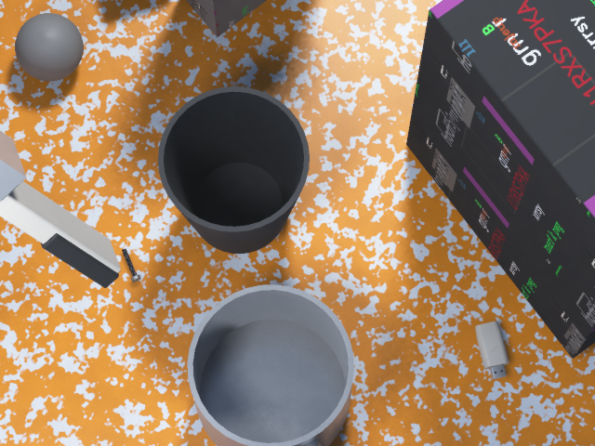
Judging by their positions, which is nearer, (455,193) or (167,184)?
(167,184)

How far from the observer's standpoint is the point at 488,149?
1049 mm

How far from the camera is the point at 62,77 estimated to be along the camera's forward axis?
119.6 centimetres

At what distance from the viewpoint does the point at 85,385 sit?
3.833ft

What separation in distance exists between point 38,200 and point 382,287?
407mm

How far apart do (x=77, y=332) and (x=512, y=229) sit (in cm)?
25.9

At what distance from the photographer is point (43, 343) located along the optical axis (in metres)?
1.17

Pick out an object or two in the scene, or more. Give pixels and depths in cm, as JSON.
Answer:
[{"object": "ball", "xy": [48, 46], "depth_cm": 117.9}, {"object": "plug", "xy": [492, 348], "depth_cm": 116.5}]

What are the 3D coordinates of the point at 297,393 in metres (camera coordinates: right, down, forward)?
(0.000, 0.097, 1.163)

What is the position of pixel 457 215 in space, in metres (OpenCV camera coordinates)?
(0.093, -0.005, 1.193)

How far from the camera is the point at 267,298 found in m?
1.12

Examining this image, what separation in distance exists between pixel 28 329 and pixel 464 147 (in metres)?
0.28

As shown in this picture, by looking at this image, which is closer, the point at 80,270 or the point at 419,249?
the point at 80,270

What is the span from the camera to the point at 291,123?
1.11 metres

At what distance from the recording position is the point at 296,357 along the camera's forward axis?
1.17 metres

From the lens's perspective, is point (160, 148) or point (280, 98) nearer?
point (160, 148)

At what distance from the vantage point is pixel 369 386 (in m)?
1.17

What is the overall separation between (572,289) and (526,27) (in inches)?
6.39
